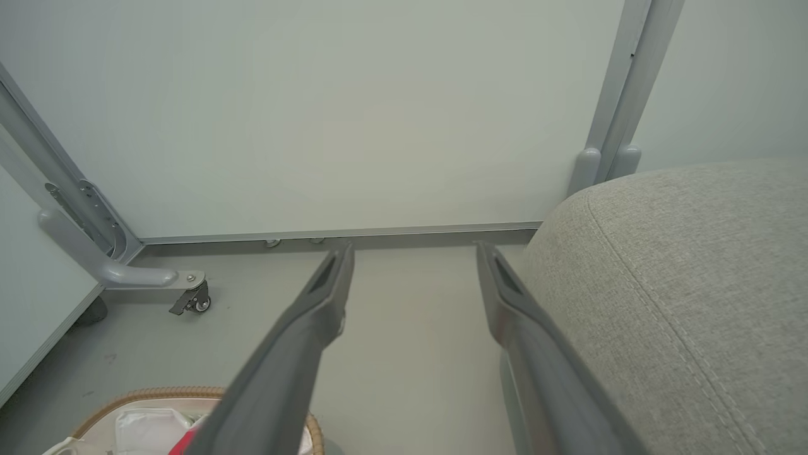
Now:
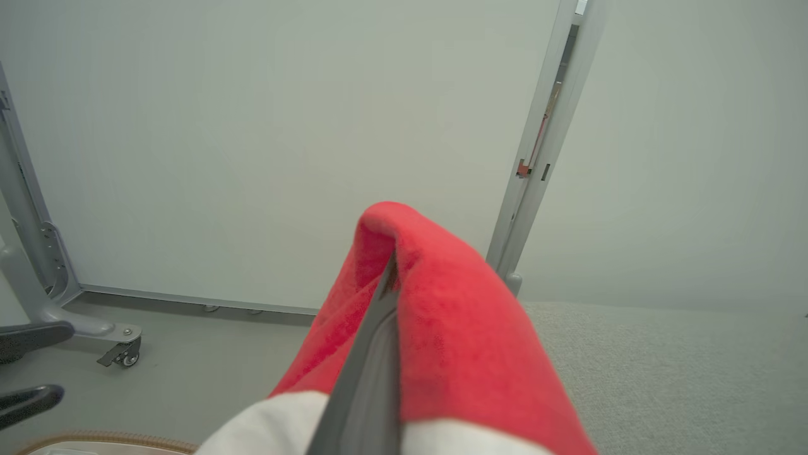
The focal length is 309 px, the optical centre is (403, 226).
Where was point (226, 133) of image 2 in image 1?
[220, 15]
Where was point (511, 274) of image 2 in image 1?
[626, 148]
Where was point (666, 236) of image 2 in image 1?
out of view
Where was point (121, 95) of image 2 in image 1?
out of view
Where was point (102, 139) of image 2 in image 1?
[92, 66]
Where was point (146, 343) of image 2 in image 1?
[214, 286]
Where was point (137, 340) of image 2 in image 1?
[203, 284]
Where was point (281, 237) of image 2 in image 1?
[323, 148]
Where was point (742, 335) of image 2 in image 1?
out of view
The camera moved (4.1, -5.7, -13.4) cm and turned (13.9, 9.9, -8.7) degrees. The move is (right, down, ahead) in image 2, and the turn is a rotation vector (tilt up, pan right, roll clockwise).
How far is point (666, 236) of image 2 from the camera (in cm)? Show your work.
Same point in image 1: out of view, so can't triangulate
Estimated depth ≈ 68.0 cm
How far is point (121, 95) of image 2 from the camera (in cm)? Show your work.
Same point in image 1: out of view, so can't triangulate
Estimated depth ≈ 52.6 cm
